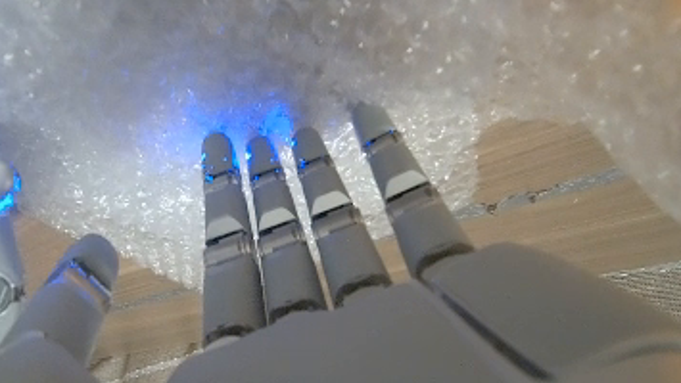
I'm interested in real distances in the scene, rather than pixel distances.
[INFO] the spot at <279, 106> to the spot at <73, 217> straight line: 0.125 m
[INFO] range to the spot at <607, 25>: 0.173 m
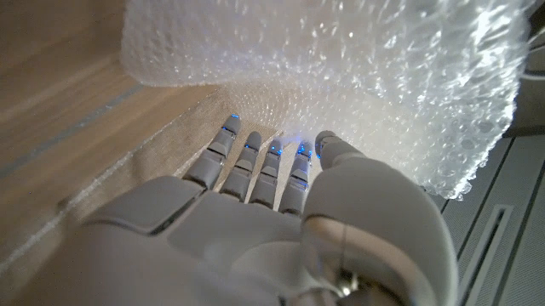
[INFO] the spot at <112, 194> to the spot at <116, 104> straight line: 0.326 m
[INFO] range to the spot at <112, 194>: 0.473 m
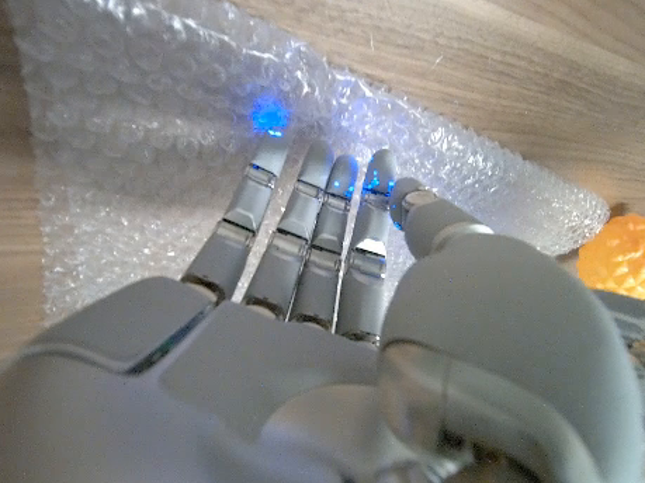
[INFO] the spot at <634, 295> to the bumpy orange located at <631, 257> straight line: 0.044 m
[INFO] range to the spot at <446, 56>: 0.163 m
